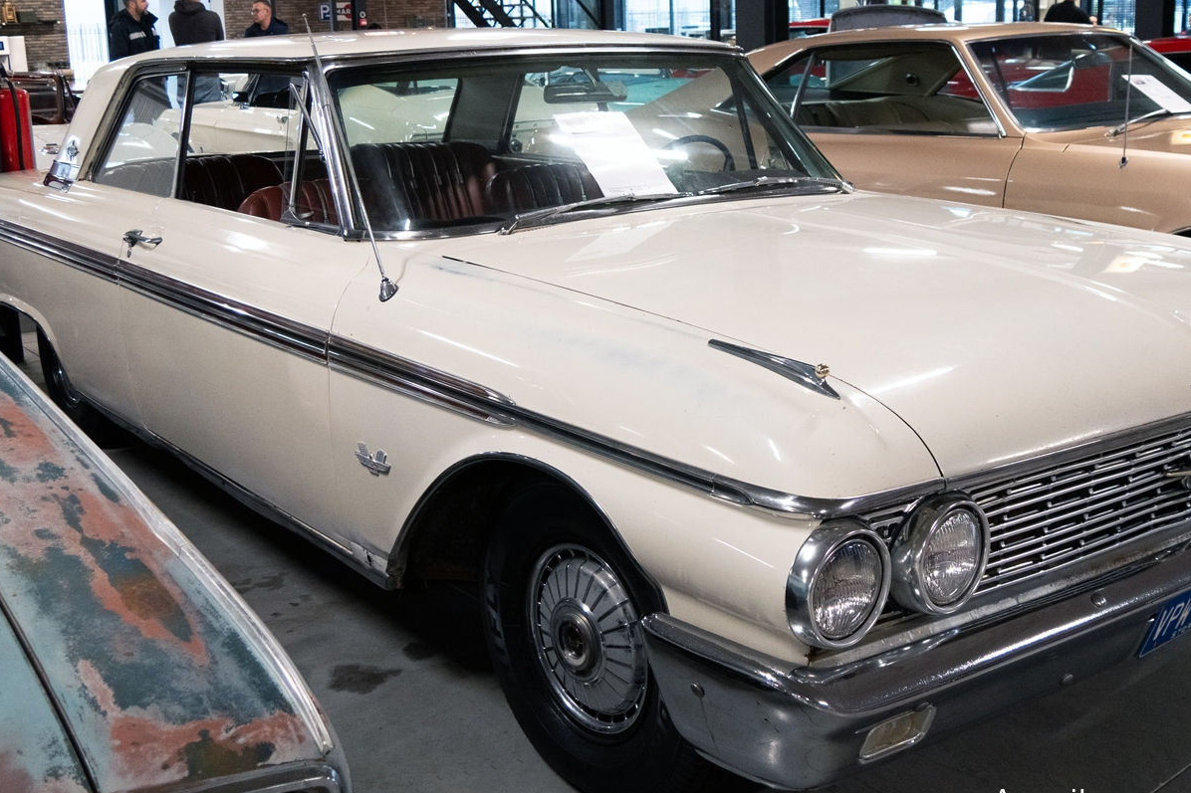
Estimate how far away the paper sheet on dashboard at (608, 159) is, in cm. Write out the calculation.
Edges: (554, 116), (678, 192)
Physical size ≈ 37.0 cm
Size in the image = √((678 − 554)² + (192 − 116)²) = 145 px
Focal length ≈ 1290 px
Distance from the camera = focal length × physical size / size in the image = 1290 × 37.0 / 145 = 329.2 cm
